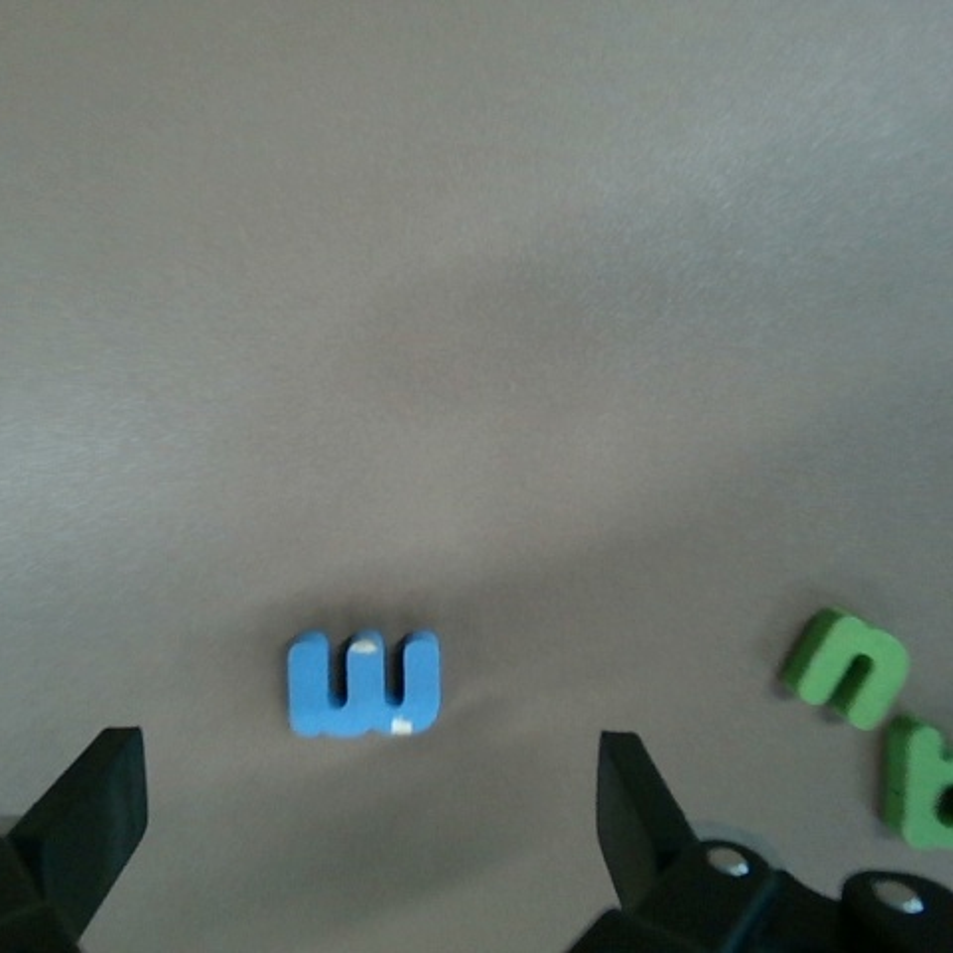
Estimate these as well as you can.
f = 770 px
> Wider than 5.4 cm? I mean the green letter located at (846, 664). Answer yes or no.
no
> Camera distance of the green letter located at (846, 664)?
approx. 19 cm
